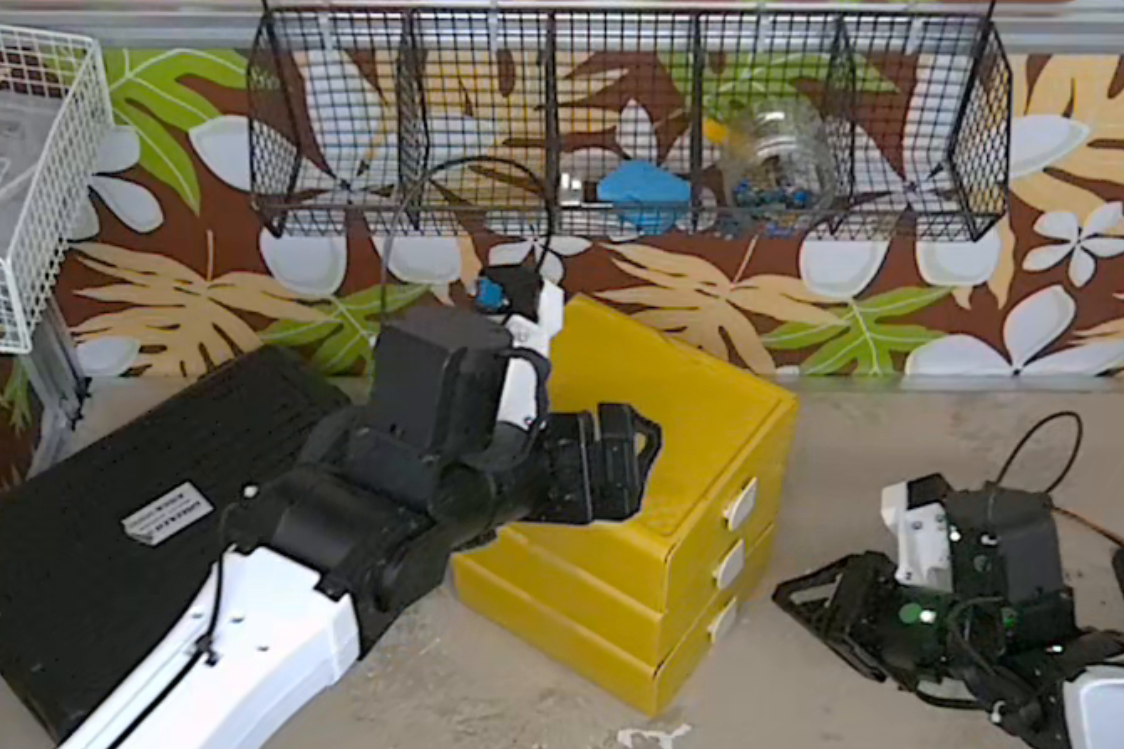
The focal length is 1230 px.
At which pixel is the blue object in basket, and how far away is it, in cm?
(649, 198), 95.7 cm
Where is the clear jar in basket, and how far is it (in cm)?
(781, 168), 99.5 cm
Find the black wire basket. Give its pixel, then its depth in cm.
(446, 99), 99.2 cm
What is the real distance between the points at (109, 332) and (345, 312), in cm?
23.9
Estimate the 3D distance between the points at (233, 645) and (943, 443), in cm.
85.9
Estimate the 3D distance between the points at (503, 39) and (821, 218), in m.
0.282
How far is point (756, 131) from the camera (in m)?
0.934
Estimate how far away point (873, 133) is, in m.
1.024
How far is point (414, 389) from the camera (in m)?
0.580
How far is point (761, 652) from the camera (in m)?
1.033
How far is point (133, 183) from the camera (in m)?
1.084
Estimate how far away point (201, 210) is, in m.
1.108
